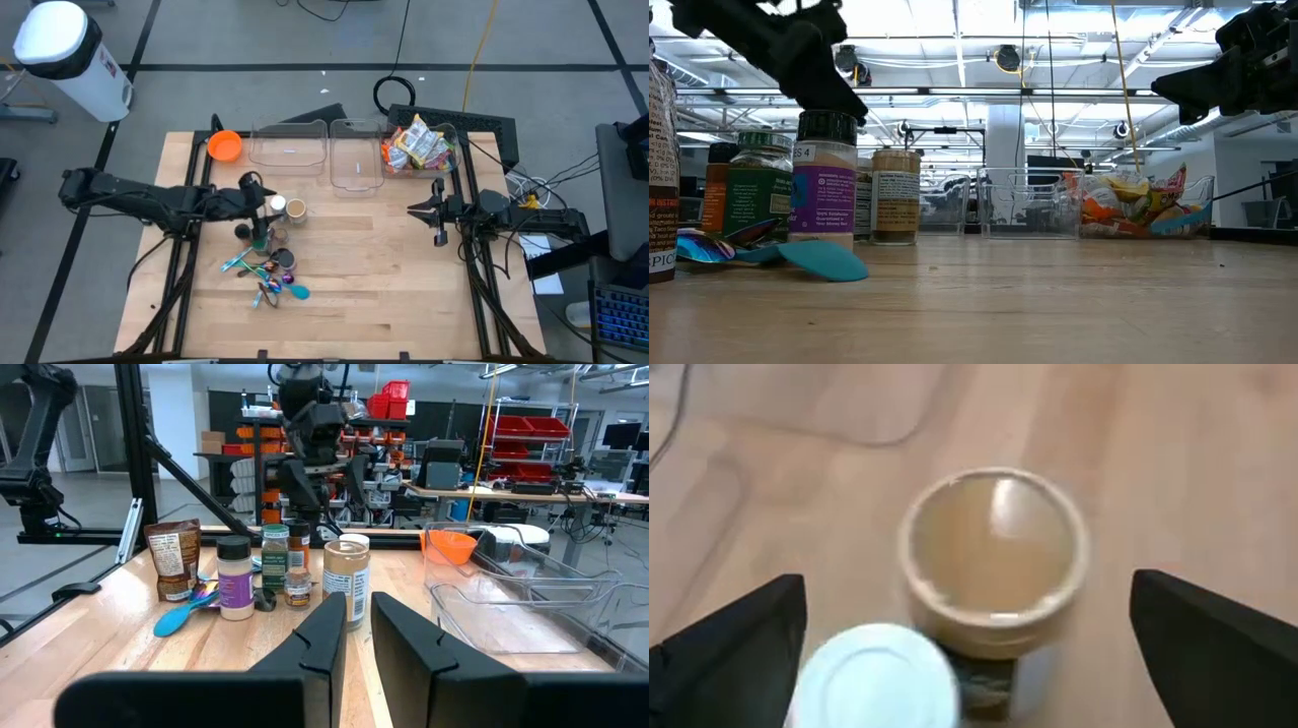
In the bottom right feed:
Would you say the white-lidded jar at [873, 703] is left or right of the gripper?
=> Left
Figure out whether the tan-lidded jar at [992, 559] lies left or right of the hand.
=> Right
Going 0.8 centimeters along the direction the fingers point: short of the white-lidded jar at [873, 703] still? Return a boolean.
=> True
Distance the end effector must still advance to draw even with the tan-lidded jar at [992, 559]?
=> 6.2 centimeters
